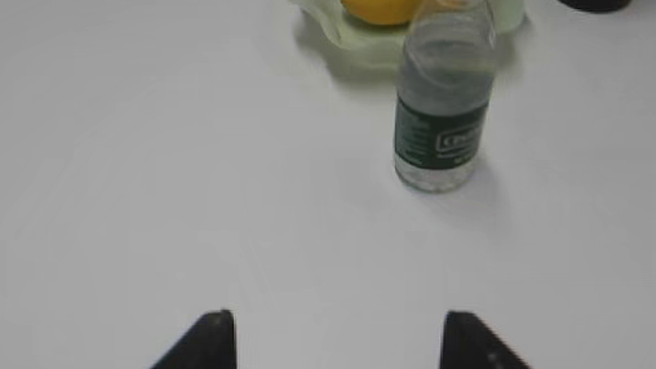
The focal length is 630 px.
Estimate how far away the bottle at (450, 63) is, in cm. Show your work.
True size ≈ 5.4 cm
Opposite edges: (403, 54), (493, 72)
Size in pixels = √((493 - 403)² + (72 - 54)²) = 92 px
Distance from the camera = focal length × true size / size in pixels = 630 × 5.4 / 92 = 37.0 cm
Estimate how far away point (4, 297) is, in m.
0.396
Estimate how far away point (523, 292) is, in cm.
38.9
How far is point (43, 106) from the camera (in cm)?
51.0
